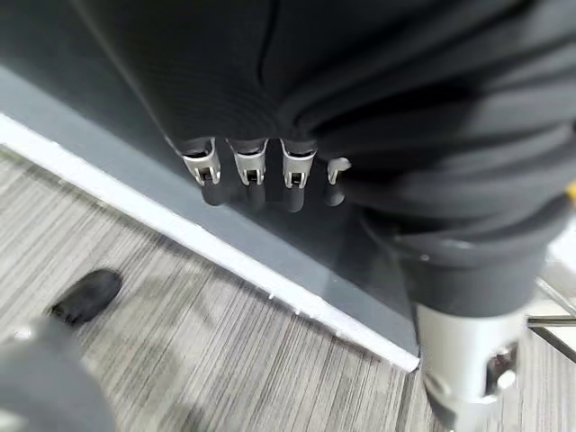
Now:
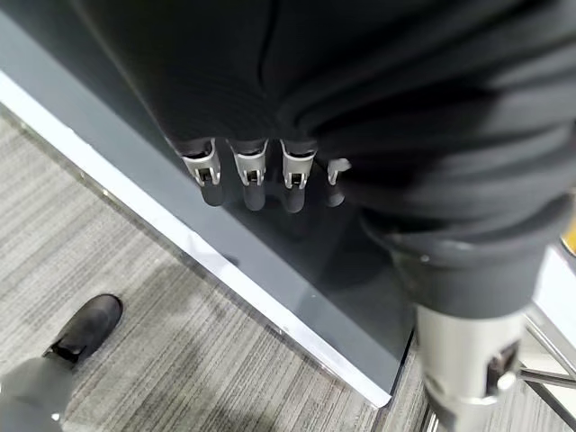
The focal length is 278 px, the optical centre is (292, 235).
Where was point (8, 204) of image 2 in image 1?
[25, 239]
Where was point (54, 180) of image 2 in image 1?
[63, 207]
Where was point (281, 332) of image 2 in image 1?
[306, 317]
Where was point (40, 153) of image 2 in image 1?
[44, 183]
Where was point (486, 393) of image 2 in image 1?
on the gripper
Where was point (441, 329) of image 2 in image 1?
on the gripper
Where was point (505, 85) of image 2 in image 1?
on the gripper
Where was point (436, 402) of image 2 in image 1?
on the gripper
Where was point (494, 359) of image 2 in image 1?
on the gripper
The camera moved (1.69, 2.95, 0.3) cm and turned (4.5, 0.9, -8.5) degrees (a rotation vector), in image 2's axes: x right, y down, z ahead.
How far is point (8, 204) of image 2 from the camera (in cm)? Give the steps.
Match in image 1: (25, 239)
Lens distortion: small
Without the rotation = (25, 239) rotated by (-4.5, -0.9, 8.5) degrees = (18, 221)
Disparity in y = 221 - 204 = 17 px
Pixels from centre = 221 - 235 = -14 px
Depth = (focal length * move down - pixels from centre * move ahead) / disparity = (278 * 2.95 - (-14) * 0.3) / 17 = (820.1 - (-4.2)) / 17 = 824.3 / 17 = 48.5 cm
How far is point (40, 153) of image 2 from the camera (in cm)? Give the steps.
Match in image 1: (44, 183)
Lens distortion: small
Without the rotation = (44, 183) rotated by (-4.5, -0.9, 8.5) degrees = (49, 169)
Disparity in y = 169 - 153 = 16 px
Pixels from centre = 169 - 235 = -66 px
Depth = (focal length * move down - pixels from centre * move ahead) / disparity = (278 * 2.95 - (-66) * 0.3) / 16 = (820.1 - (-19.8)) / 16 = 839.9 / 16 = 52.5 cm
